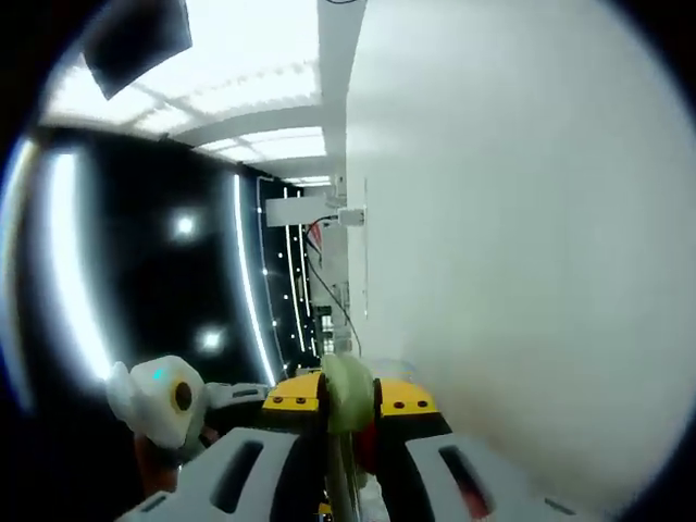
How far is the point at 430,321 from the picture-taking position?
0.15 meters

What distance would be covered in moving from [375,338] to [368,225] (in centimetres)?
20.2

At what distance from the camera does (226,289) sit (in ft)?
11.51

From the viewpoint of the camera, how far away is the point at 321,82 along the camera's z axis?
1.31 metres

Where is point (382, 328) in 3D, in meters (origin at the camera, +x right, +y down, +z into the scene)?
(0.032, 0.089, 0.328)

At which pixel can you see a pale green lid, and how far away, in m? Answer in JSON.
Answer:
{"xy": [346, 397], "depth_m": 0.097}

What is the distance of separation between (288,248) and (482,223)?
20.141 feet

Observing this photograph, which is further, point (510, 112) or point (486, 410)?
point (486, 410)

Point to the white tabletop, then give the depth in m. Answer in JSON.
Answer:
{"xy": [522, 239], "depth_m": 0.063}

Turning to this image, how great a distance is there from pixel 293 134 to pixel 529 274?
126.31 inches

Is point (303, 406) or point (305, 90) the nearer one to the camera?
point (303, 406)

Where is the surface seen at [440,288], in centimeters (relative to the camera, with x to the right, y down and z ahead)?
(4.8, 1.2, 13.2)

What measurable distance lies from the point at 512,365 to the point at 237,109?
8.053 feet

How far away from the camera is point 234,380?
3.27 meters

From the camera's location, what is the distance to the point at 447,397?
0.12 m

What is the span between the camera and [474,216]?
0.09 meters

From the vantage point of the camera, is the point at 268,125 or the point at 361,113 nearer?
the point at 361,113

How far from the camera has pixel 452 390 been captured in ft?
0.37

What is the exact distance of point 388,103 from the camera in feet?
0.67
